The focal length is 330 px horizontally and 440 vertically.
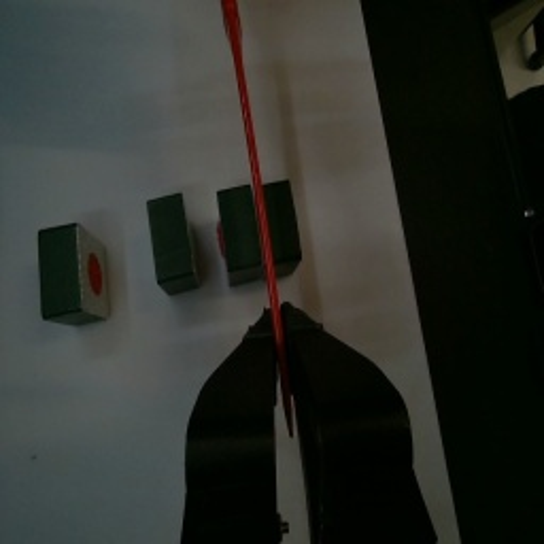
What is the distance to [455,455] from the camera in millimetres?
184

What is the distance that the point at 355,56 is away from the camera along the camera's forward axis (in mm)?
225

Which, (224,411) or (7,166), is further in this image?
(7,166)

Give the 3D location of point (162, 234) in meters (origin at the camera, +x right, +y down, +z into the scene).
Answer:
(-0.054, -0.014, 0.159)

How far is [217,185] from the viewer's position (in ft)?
0.665

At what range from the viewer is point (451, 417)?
0.615 ft

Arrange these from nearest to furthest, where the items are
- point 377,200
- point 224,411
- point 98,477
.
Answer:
point 224,411 → point 98,477 → point 377,200

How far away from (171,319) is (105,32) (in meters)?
0.154

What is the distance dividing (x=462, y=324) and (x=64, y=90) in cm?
27.3

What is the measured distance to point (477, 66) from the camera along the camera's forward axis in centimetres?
23.2

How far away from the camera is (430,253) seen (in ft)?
0.671

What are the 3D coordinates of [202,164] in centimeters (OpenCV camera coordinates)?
(-4.4, -5.1, 20.5)

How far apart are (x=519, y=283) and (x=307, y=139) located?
0.497ft

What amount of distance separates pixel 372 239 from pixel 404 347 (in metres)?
0.052

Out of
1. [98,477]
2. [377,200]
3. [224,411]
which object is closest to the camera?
[224,411]

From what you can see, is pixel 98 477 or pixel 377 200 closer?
pixel 98 477

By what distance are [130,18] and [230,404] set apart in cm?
22.7

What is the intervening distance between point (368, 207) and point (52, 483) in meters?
0.212

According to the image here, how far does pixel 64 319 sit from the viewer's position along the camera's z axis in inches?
6.25

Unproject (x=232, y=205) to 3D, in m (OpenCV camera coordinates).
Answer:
(-0.021, -0.026, 0.166)

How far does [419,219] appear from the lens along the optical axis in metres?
0.208

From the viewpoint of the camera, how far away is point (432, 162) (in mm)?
216

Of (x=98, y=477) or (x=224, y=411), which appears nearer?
(x=224, y=411)
